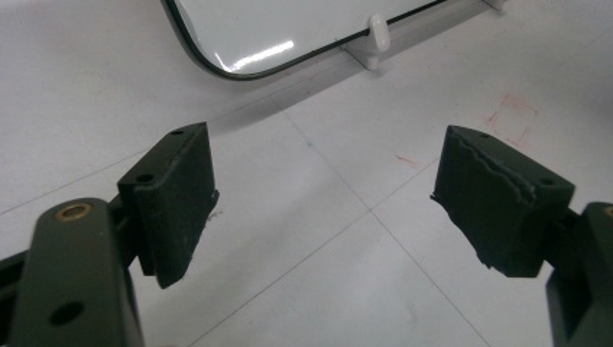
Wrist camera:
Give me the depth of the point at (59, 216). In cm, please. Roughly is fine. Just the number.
7
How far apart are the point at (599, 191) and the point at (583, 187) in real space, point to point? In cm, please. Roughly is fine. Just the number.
1
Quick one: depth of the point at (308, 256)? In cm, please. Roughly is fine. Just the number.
15
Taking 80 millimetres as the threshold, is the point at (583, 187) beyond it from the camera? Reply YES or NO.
YES
